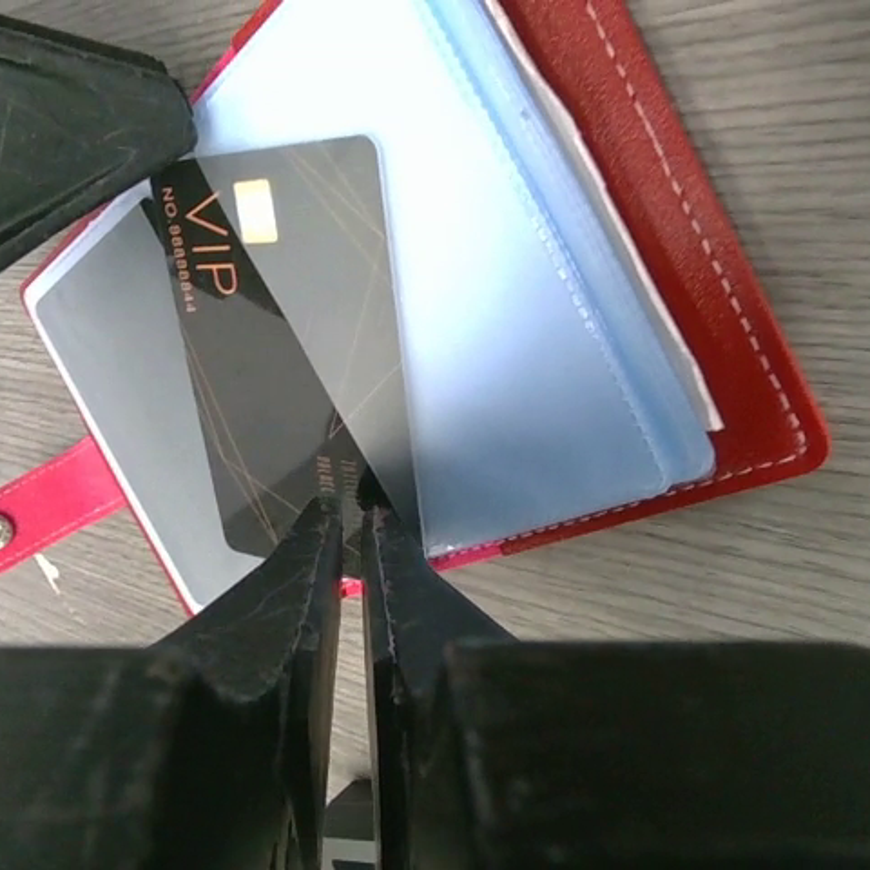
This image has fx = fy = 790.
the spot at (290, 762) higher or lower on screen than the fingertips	lower
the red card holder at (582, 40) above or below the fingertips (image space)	above
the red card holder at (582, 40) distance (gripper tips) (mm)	89
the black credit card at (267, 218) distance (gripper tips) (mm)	59
